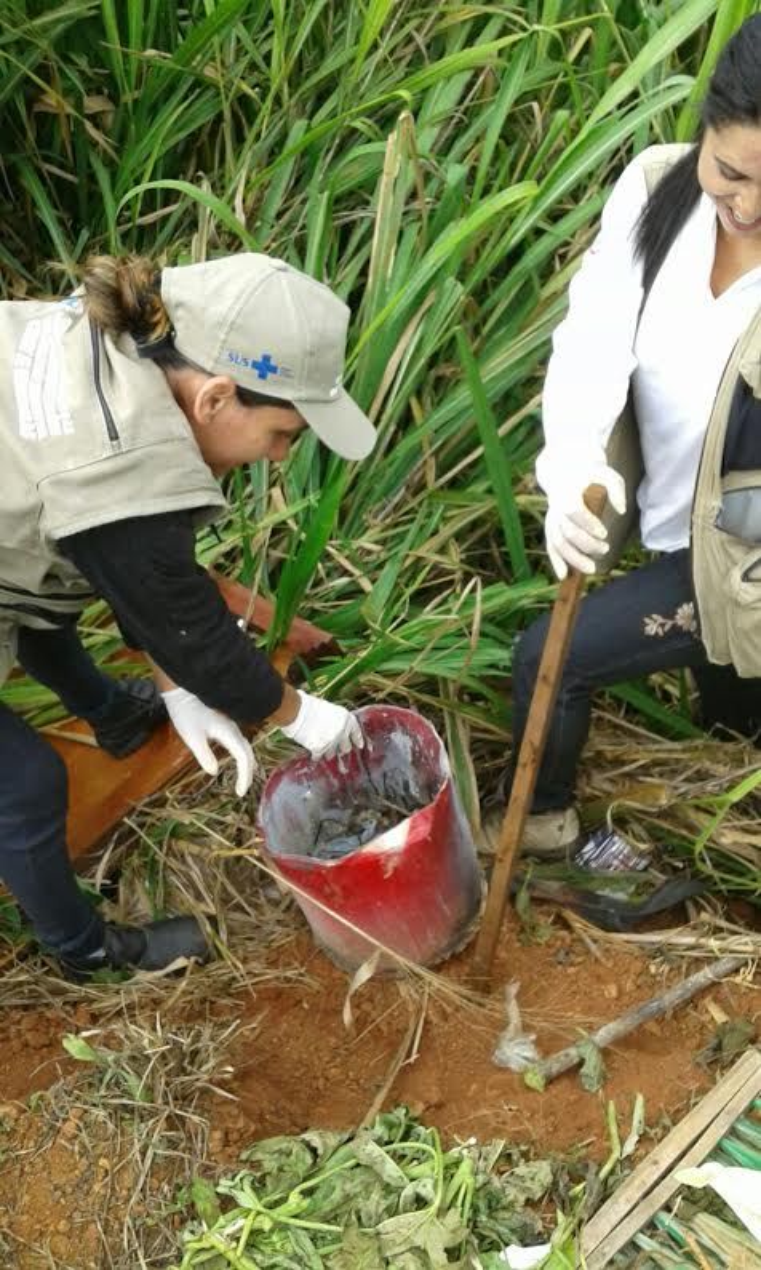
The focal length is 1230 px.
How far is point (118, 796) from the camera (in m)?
2.160
